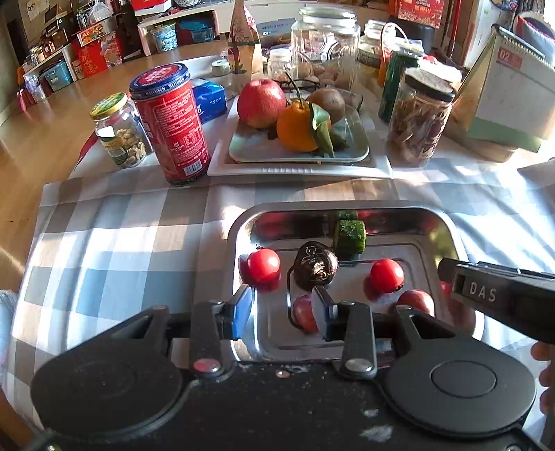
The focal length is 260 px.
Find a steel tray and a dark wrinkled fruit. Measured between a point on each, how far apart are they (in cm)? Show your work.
Steel tray: at (243, 226), depth ≈ 26.1 cm
Dark wrinkled fruit: at (316, 265), depth ≈ 24.0 cm
Gap in the image plane ≈ 8.1 cm
Depth gap = 26.1 - 24.0 = 2.1 cm
Distance = √(gap in the image plane² + depth gap²) = √(8.1² + 2.1²) = 8.4 cm
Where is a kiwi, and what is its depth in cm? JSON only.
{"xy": [328, 102], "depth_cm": 32.9}
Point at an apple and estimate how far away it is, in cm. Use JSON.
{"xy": [262, 102], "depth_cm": 32.3}
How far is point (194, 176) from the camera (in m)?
0.33
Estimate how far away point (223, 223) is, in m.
0.30
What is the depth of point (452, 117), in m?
0.38
